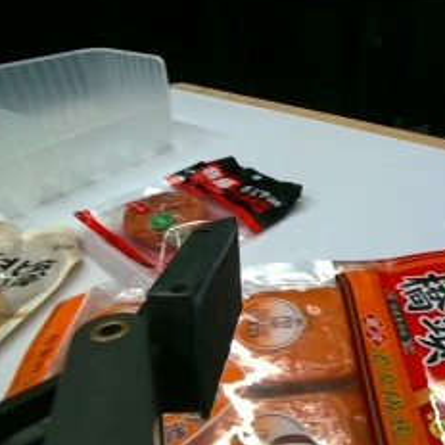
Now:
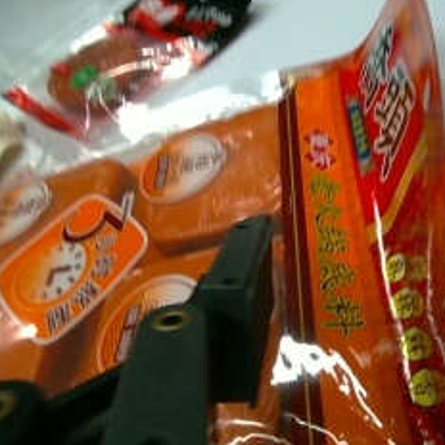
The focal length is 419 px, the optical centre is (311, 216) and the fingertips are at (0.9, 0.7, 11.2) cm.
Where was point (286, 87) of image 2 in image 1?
[343, 277]
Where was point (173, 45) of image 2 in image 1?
[234, 212]
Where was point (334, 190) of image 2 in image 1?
[388, 362]
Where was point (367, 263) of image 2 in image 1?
[418, 421]
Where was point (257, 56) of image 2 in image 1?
[304, 237]
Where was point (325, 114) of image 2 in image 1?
[373, 302]
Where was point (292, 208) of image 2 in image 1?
[363, 372]
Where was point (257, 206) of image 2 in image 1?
[336, 365]
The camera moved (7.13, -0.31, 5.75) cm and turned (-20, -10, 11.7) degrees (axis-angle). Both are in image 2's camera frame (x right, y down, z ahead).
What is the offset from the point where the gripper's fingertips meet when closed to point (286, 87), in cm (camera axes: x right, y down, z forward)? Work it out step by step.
In image 1: (343, 277)
Lens distortion: small
With the camera's turn undone = (343, 277) rotated by (20, 10, -11.7) degrees = (416, 113)
Shift in x = 416 − 286 = 130 px
Pixels from centre = 416 − 311 = 105 px
Depth = (focal length × move right − pixels from centre × move ahead) / shift = (419 × 7.13 − 105 × 5.75) / 130 = (2987.47 − 603.75) / 130 = 2383.72 / 130 = 18.3 cm
Right of the camera = (x − centre x) × depth / focal length = (286 − 311) × 18.3 / 419 = -1.1 cm
Down from the camera = (y − centre y) × depth / focal length = (87 − 216) × 18.3 / 419 = -5.6 cm
From the fingertips = (right, down, depth) − fingertips = (-1.1, -5.6, 18.3) − (0.9, 0.7, 11.2) = (-2.0, -6.3, 7.1) cm
Between the fingers? no
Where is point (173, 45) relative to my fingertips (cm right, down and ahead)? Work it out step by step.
In image 1: (234, 212)
Lens distortion: small
With the camera's turn undone = (234, 212) rotated by (20, 10, -11.7) degrees = (291, 70)
Shift in x = 291 − 173 = 118 px
Pixels from centre = 291 − 311 = -20 px
Depth = (focal length × move right − pixels from centre × move ahead) / shift = (419 × 7.13 − (-20) × 5.75) / 118 = (2987.47 − (-115)) / 118 = 3102.47 / 118 = 26.3 cm
Right of the camera ≈ -8.8 cm
Down from the camera ≈ -10.9 cm
From the fingertips = (right, down, depth) − fingertips = (-8.8, -10.9, 26.3) − (0.9, 0.7, 11.2) = (-9.7, -11.6, 15.1) cm
Between the fingers? no
